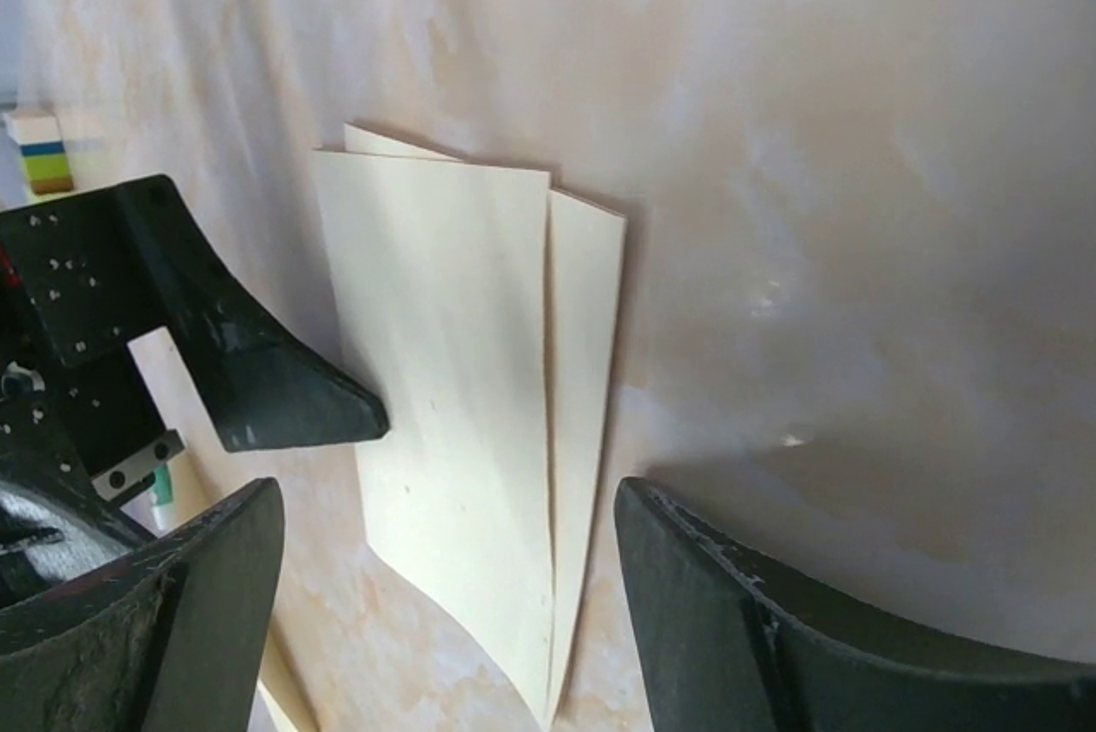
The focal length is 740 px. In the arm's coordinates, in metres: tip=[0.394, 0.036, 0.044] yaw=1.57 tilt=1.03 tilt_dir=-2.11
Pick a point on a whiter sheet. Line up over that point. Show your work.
Whiter sheet: at (432, 223)
Going straight down, the gripper lands at: (566, 452)
Gap right in the picture ≈ -0.050 m
Gap up in the picture ≈ 0.042 m
Picture right, in the arm's axes = (cos(yaw), sin(yaw)) = (cos(1.57), sin(1.57)) = (0.001, 1.000)
Picture up, in the arm's axes = (-sin(yaw), cos(yaw)) = (-1.000, 0.001)
Move = gap right × picture right + gap up × picture up = -0.050 × (0.001, 1.000) + 0.042 × (-1.000, 0.001) = (-0.042, -0.050) m
New position = tip + move = (0.394, 0.036) + (-0.042, -0.050) = (0.352, -0.014) m
Length of the move = √((-0.042)² + (-0.050)²) = 0.065 m
Lined up already (within 0.02 m)? 0.065 ≥ 0.02, so no
